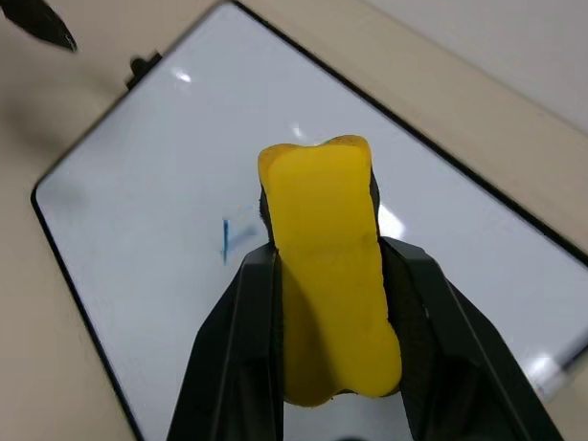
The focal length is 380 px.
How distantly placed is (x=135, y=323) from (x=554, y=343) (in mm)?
189

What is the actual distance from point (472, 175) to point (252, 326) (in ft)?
0.470

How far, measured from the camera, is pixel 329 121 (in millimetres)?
200

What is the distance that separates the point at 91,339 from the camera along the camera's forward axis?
20.3 cm

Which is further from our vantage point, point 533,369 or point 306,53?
point 306,53

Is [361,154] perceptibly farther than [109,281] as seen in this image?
No

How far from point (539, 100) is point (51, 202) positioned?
0.286 meters

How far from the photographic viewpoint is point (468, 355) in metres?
0.062

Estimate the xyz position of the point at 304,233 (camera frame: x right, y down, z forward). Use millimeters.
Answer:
(2, 3, 87)

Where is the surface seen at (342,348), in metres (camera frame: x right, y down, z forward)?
(0.010, 0.028, 0.081)

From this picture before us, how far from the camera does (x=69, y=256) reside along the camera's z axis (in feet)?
0.733

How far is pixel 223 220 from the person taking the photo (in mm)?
199

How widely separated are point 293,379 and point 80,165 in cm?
22.4

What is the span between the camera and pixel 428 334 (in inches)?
2.61

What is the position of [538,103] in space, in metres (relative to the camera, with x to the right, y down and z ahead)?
(0.118, -0.056, 0.180)

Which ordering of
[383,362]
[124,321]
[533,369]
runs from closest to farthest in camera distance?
[383,362], [533,369], [124,321]

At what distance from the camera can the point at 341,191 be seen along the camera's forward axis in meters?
0.090

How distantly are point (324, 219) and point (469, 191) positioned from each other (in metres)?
0.108

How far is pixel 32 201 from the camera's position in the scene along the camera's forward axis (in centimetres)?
24.8

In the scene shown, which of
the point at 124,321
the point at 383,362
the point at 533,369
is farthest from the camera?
the point at 124,321

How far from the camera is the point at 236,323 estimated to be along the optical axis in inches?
2.66

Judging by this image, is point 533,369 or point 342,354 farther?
point 533,369
